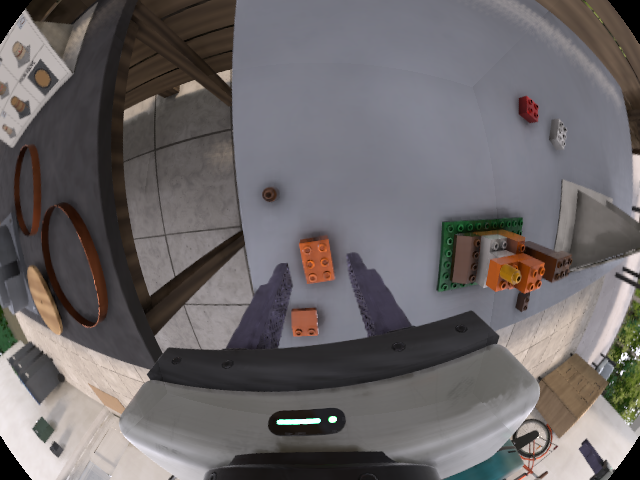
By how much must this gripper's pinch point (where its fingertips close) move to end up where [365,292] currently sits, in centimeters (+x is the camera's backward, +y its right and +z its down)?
(7.9, 2.7, 0.3)

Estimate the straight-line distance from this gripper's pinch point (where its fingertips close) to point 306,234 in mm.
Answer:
62

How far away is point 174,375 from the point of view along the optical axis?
0.06 meters

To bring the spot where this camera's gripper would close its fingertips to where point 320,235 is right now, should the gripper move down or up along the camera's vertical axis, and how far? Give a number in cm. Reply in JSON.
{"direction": "up", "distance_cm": 3.3}

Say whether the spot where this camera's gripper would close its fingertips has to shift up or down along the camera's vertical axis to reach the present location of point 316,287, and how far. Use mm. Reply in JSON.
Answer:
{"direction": "down", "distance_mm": 30}

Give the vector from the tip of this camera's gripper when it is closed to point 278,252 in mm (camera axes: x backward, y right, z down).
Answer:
(-54, -47, -13)

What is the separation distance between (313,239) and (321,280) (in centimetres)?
4.7

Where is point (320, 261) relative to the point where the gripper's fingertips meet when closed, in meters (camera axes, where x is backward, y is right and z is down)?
(-0.034, 0.002, -0.005)

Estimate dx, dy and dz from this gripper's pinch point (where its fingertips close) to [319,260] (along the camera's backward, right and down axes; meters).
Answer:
(-0.037, 0.000, -0.006)

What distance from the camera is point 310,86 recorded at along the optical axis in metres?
0.21

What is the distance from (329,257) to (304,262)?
0.03 m

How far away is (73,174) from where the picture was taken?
18.5cm

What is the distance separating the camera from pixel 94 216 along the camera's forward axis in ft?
0.67

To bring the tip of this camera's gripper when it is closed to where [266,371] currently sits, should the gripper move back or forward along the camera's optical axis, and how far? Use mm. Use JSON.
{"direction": "back", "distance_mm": 144}

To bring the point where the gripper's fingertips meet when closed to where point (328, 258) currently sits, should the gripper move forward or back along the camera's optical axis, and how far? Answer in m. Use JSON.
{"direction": "forward", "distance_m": 0.037}

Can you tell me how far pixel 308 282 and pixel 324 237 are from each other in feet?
0.17

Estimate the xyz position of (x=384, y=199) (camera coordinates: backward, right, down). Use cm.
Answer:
(-24.7, 7.3, -4.6)

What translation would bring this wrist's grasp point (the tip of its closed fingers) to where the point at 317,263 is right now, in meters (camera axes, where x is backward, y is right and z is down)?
(-0.038, -0.002, -0.002)

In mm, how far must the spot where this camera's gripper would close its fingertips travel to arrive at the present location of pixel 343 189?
95

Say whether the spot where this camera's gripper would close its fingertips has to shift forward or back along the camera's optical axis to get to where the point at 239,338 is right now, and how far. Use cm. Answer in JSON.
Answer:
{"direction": "back", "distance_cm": 10.9}
